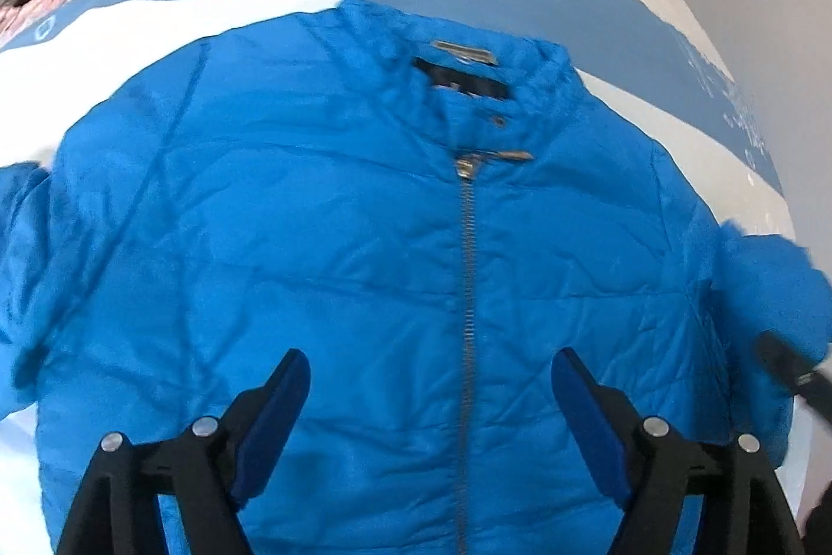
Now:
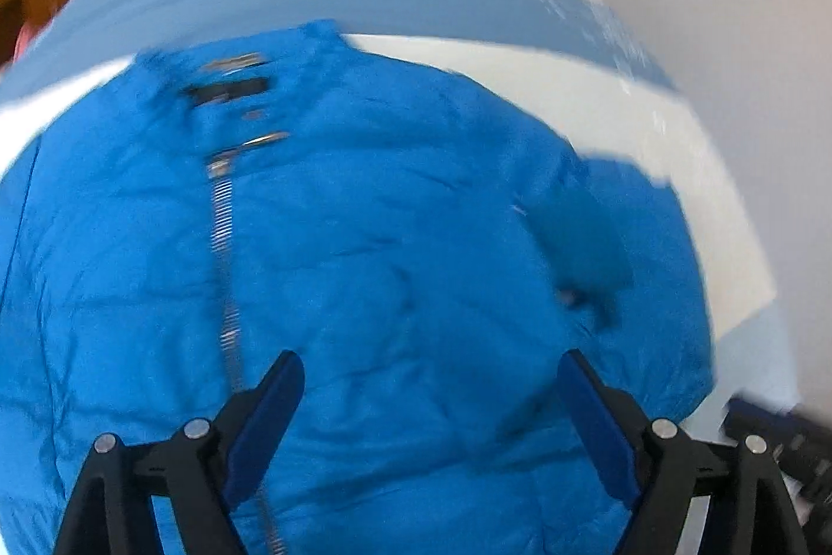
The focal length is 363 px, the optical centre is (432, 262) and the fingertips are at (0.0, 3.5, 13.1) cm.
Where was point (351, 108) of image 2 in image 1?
[583, 149]
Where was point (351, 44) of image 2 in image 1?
[580, 80]
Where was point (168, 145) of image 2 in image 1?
[406, 120]
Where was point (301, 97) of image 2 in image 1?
[541, 120]
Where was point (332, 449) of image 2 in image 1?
[546, 475]
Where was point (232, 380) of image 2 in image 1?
[461, 402]
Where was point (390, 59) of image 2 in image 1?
[607, 108]
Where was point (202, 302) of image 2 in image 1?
[444, 314]
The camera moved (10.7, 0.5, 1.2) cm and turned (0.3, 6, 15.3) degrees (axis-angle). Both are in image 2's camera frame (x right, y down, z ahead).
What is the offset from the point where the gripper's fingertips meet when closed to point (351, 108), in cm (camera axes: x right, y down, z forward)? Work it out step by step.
Same point in image 1: (583, 149)
Lens distortion: too large to triangulate
Estimated depth ≈ 21.2 cm
Right of the camera ≈ -5.1 cm
Down from the camera ≈ -9.8 cm
Offset = (right, down, depth) − fingertips = (-5.1, -9.8, 21.2) − (0.0, 3.5, 13.1) = (-5.1, -13.3, 8.1) cm
Between the fingers? no
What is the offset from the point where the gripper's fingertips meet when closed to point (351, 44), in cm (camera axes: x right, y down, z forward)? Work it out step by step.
Same point in image 1: (580, 80)
Lens distortion: too large to triangulate
Estimated depth ≈ 23.4 cm
Right of the camera ≈ -6.1 cm
Down from the camera ≈ -16.5 cm
Offset = (right, down, depth) − fingertips = (-6.1, -16.5, 23.4) − (0.0, 3.5, 13.1) = (-6.1, -20.0, 10.3) cm
Between the fingers? no
